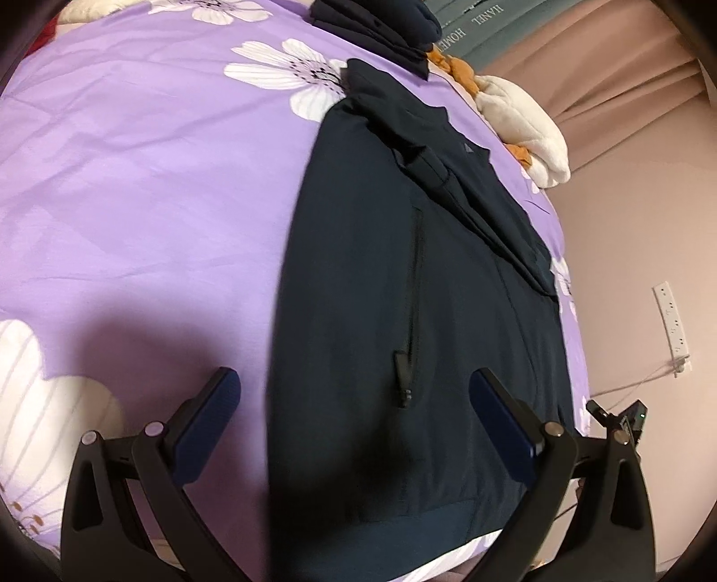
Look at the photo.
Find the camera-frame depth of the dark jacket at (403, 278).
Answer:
The camera is separated from the dark jacket at (403, 278) by 17.5 cm.
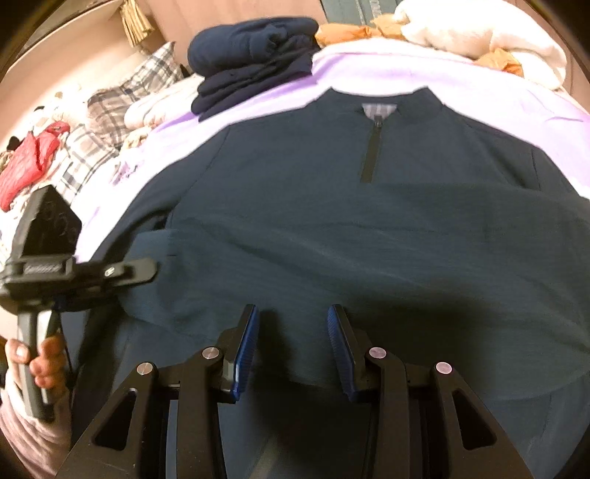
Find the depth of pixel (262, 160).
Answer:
The camera is separated from pixel (262, 160) by 23.8 cm.
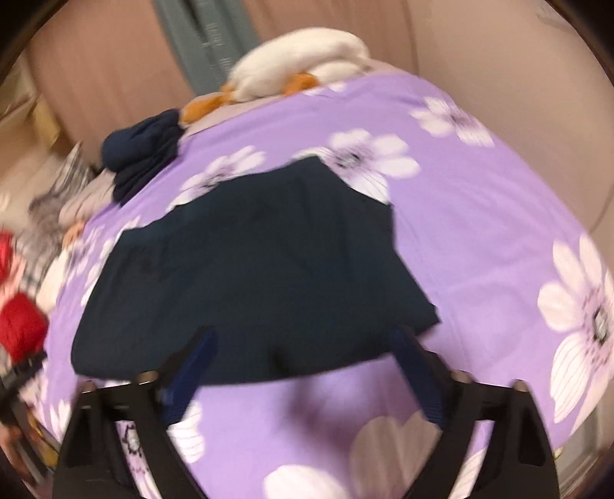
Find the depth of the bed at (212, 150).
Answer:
The camera is separated from the bed at (212, 150) by 56.8 cm.
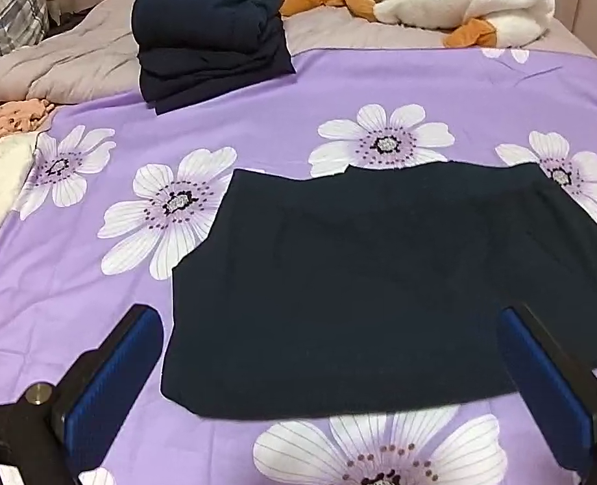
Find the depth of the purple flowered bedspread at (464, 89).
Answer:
The camera is separated from the purple flowered bedspread at (464, 89) by 68.6 cm.
